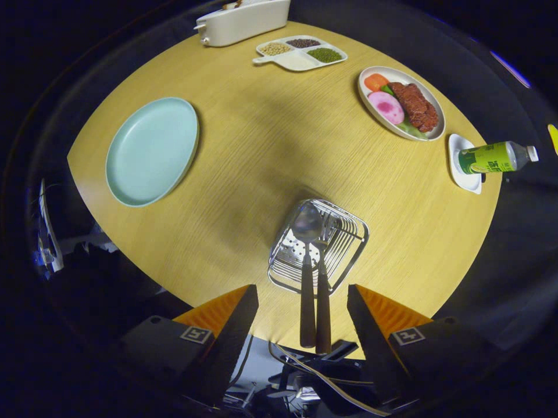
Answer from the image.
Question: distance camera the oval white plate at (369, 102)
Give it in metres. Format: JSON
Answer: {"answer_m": 0.237}

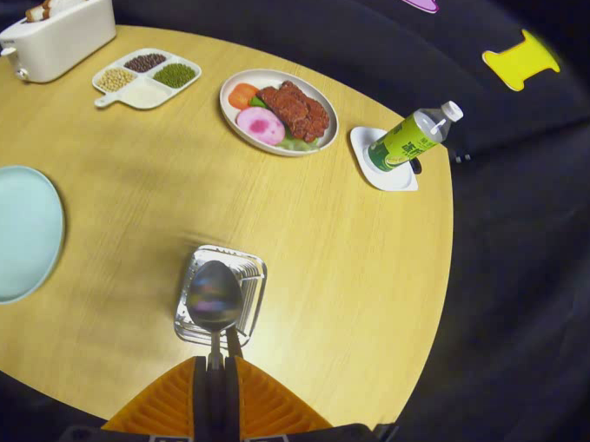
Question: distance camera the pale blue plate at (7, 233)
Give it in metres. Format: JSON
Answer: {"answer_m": 0.229}

